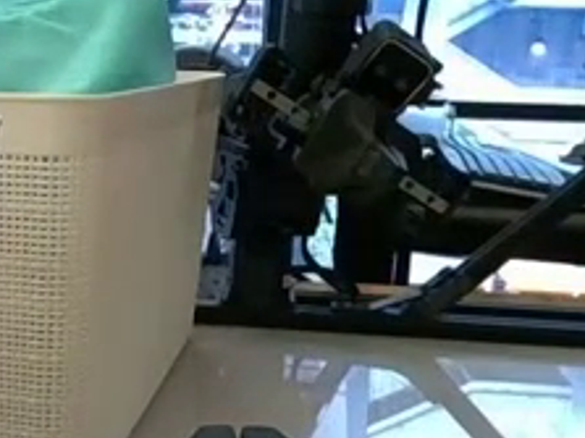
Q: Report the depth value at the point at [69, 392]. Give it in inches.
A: Close to 16.1 in.
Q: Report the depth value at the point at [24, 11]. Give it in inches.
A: Close to 19.8 in.
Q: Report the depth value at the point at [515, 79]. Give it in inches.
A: Close to 131.6 in.
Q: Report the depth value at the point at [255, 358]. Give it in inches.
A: Close to 27.8 in.
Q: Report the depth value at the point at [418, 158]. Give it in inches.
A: Close to 26.2 in.
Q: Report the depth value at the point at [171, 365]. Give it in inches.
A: Close to 24.6 in.
